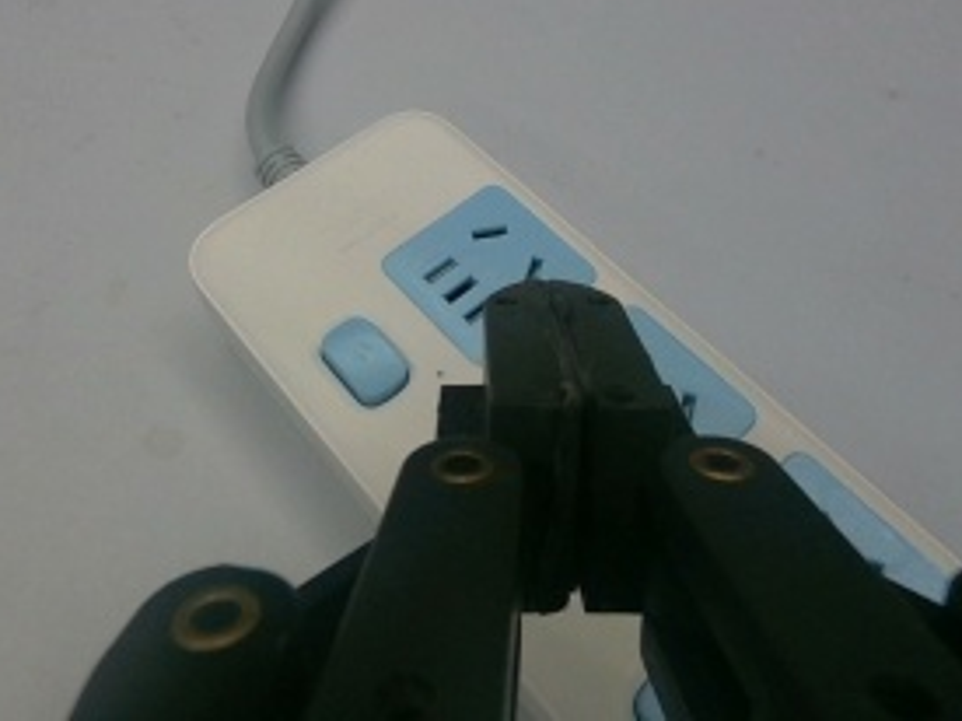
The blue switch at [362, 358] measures 0.5 in across.
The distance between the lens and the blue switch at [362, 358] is 5.8 in.
